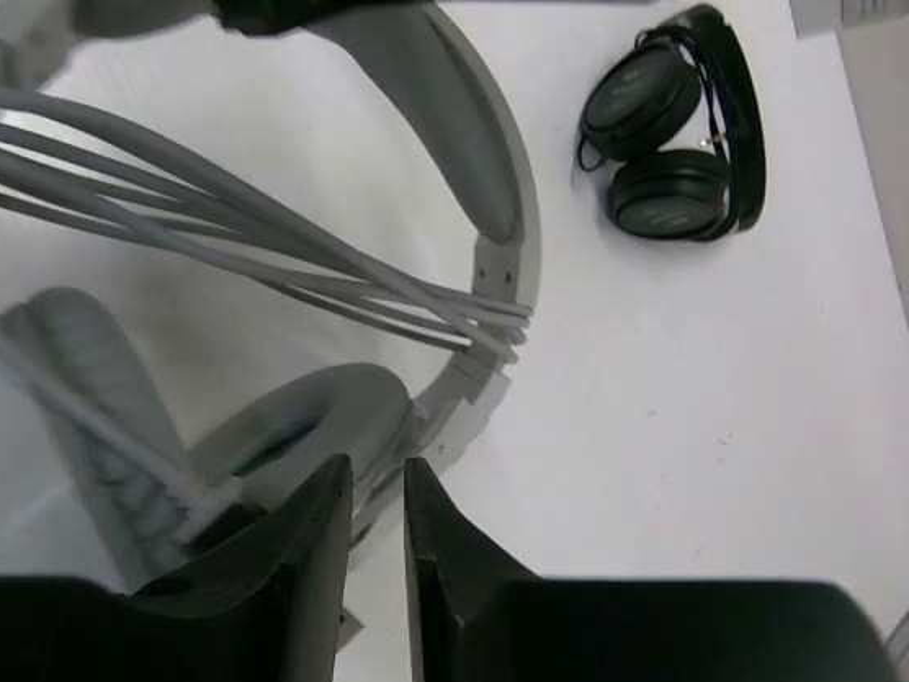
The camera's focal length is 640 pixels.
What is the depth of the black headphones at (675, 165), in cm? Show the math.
True size ~ 13.3 cm
Endpoints: (643, 33), (694, 239)
Apparent size = sqrt((694 - 643)**2 + (239 - 33)**2) = 212 px
Depth = focal length * true size / apparent size = 640 * 13.3 / 212 = 40.2 cm
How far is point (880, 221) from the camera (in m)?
0.59
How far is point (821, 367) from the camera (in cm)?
55.0
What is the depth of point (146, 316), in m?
0.30
